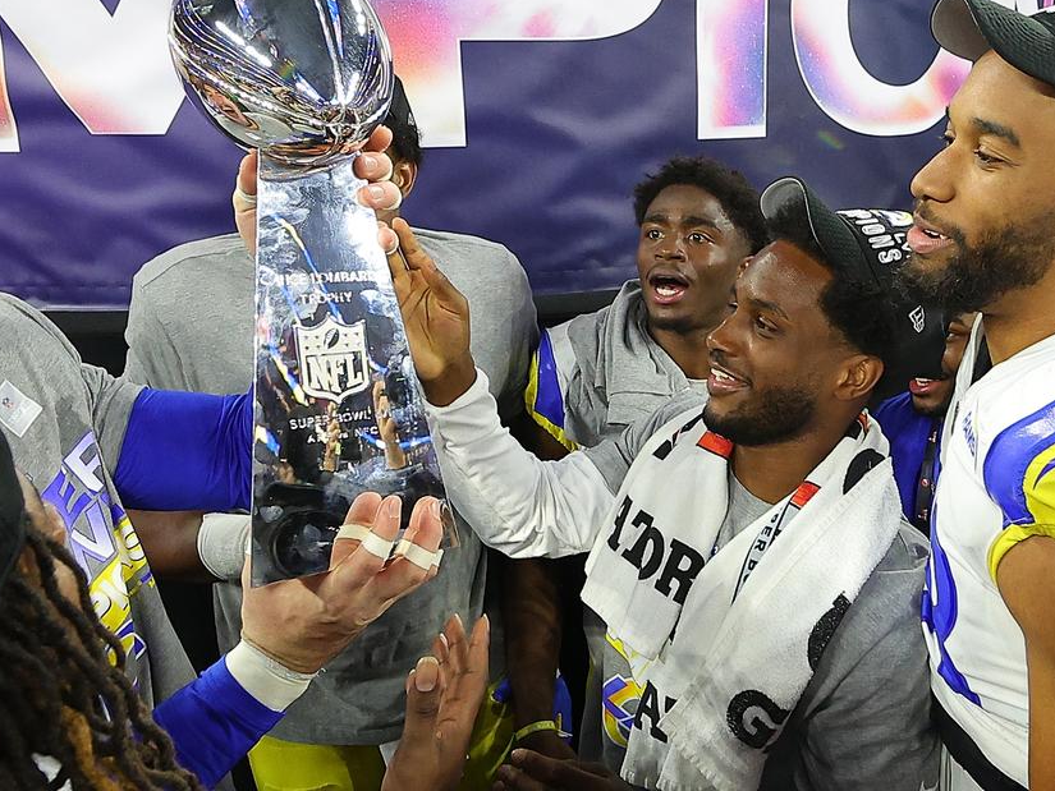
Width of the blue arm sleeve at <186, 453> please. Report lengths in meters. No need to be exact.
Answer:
Probably around 0.13 m.
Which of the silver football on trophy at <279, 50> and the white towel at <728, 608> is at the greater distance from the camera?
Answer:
The white towel, I'd say.
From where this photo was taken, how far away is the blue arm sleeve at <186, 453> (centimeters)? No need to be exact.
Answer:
It's roughly 128 cm from the lens.
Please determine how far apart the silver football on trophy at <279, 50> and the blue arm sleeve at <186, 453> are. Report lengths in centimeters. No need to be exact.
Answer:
51 cm or so.
